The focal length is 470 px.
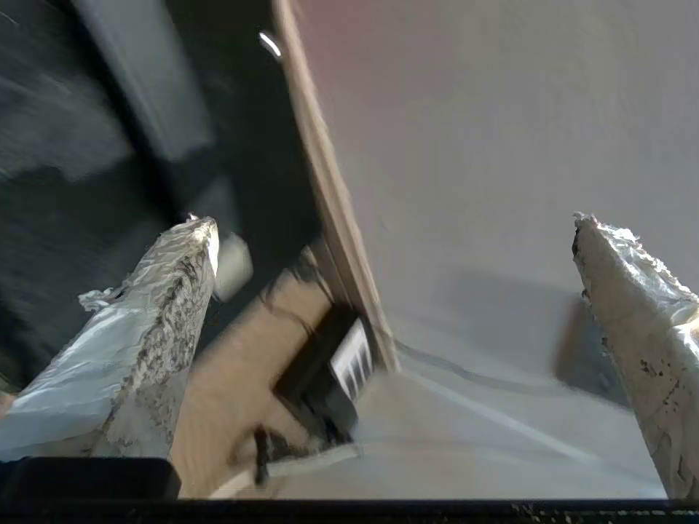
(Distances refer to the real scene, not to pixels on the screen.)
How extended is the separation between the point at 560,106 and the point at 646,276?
232mm

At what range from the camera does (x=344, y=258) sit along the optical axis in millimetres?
587

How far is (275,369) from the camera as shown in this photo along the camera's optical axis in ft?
2.134

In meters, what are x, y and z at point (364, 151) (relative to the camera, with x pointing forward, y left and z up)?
(0.416, -0.014, 0.099)

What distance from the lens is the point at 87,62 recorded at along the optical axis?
0.563 feet

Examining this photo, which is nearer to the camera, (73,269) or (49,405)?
(49,405)

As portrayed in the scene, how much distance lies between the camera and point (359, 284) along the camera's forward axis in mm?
621

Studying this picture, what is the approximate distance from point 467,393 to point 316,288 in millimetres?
301

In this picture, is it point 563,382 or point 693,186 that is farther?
point 563,382

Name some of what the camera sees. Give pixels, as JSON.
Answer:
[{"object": "bag", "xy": [39, 146]}]

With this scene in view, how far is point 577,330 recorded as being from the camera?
44.7 cm

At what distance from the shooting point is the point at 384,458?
2.529ft

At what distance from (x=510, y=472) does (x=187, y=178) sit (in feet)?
2.225

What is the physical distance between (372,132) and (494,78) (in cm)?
12.4

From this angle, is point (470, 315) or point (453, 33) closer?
point (453, 33)

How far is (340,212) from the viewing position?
20.20 inches

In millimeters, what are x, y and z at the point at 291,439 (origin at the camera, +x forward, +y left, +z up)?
(752, 92, -288)

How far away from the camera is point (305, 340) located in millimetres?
691
